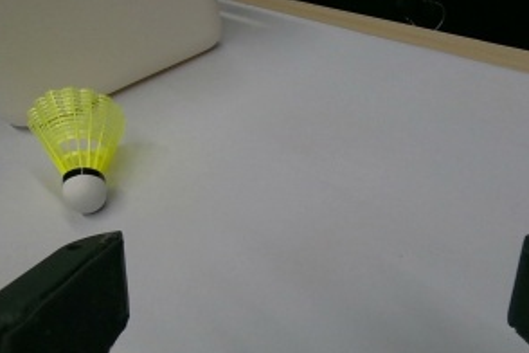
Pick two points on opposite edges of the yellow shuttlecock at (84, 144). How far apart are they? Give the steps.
True size ≈ 5.6 cm
Opposite edges: (52, 160), (123, 125)
Size in pixels = √((123 − 52)² + (160 − 125)²) = 79 px
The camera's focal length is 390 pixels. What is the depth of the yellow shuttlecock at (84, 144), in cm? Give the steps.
Depth = focal length × true size / size in pixels = 390 × 5.6 / 79 = 27.6 cm
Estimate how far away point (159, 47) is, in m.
0.385
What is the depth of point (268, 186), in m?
0.264
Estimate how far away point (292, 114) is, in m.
0.326
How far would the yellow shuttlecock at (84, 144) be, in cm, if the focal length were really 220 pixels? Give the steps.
Depth = focal length × true size / size in pixels = 220 × 5.6 / 79 = 15.6 cm
